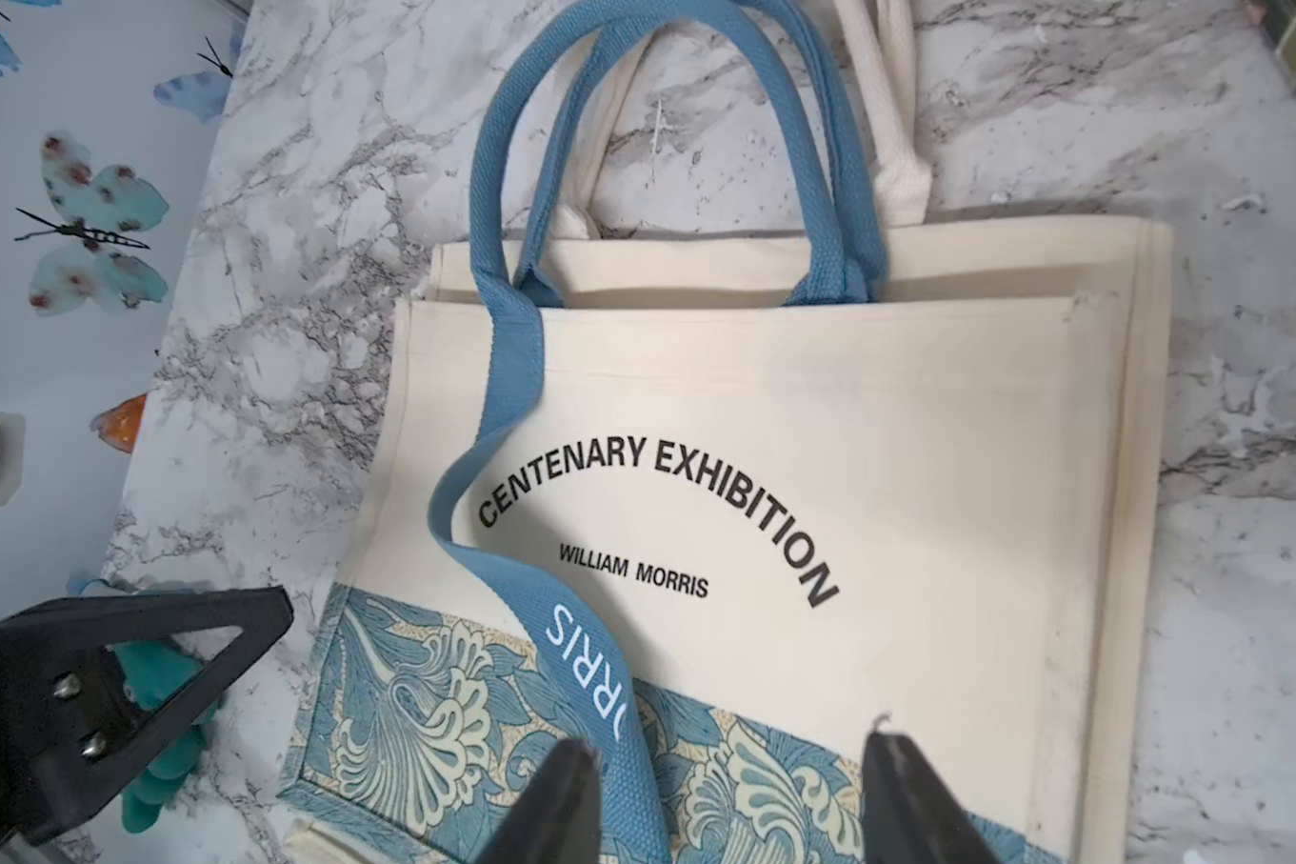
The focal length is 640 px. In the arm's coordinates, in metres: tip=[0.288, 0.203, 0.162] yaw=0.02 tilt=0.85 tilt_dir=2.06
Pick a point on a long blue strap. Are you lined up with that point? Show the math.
Long blue strap: pixel (577, 670)
Going straight down, the gripper lands at: (908, 688)
Error right in the picture ≈ -0.129 m
Error up in the picture ≈ 0.001 m
Picture right, in the arm's axes = (cos(yaw), sin(yaw)) = (cos(0.02), sin(0.02)) = (1.000, 0.020)
Picture up, in the arm's axes = (-sin(yaw), cos(yaw)) = (-0.020, 1.000)
Move = error right × picture right + error up × picture up = -0.129 × (1.000, 0.020) + 0.001 × (-0.020, 1.000) = (-0.129, -0.002) m
New position = tip + move = (0.288, 0.203) + (-0.129, -0.002) = (0.159, 0.201) m
Distance to move = √((-0.129)² + (-0.002)²) = 0.129 m
Lined up (within 0.02 m)? 0.129 ≥ 0.02, so no
